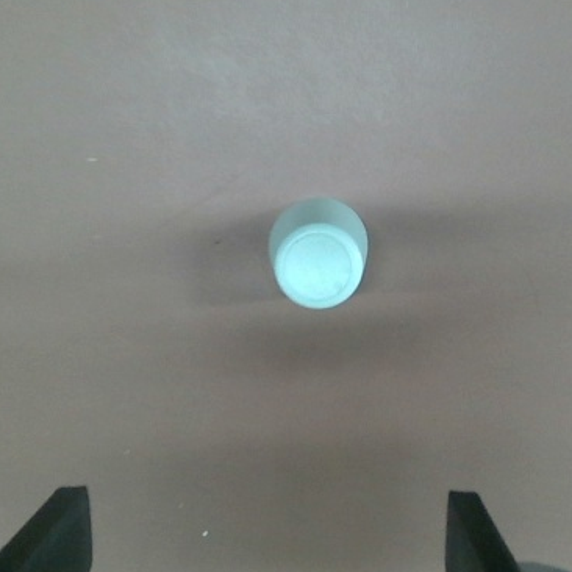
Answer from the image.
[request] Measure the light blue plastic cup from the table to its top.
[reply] 0.083 metres.
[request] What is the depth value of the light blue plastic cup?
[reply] 0.382 metres.
